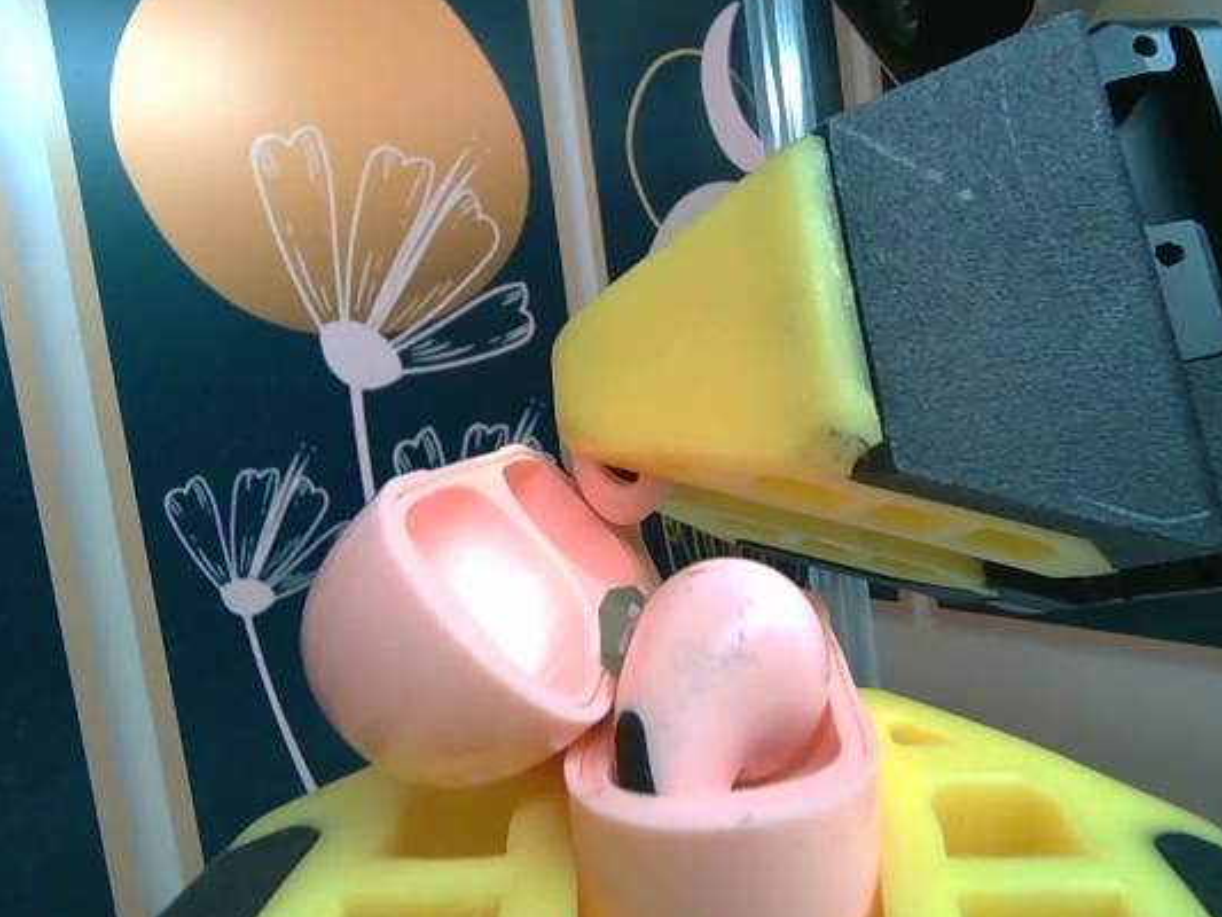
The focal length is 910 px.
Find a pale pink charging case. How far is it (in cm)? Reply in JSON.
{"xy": [450, 640], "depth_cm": 7.2}
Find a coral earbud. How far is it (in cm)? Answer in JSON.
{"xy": [725, 668], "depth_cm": 7.3}
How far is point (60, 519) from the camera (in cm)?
46.5
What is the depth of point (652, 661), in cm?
7.5
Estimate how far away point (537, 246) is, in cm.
68.4
